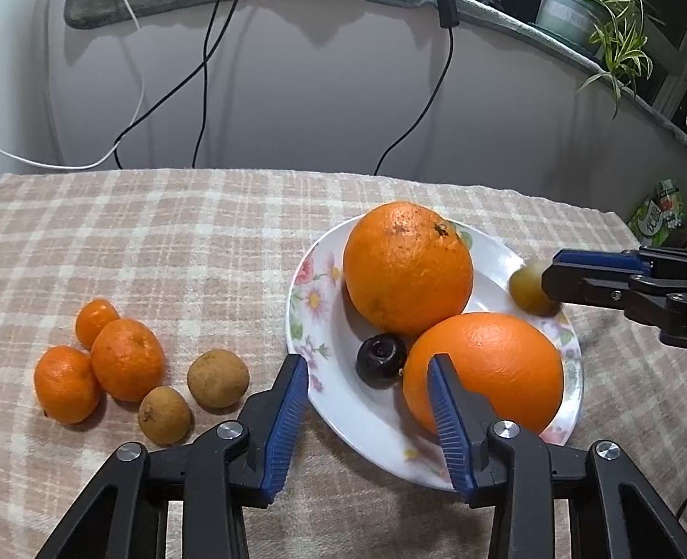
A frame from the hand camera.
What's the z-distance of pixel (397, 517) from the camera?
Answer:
5.3in from the camera.
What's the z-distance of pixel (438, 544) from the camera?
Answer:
4.9in from the camera.
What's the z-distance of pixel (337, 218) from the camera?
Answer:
10.6in from the camera.
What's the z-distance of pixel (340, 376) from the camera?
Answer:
6.3in from the camera.
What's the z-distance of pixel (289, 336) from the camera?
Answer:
6.0in from the camera.
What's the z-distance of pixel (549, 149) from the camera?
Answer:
19.7in from the camera.
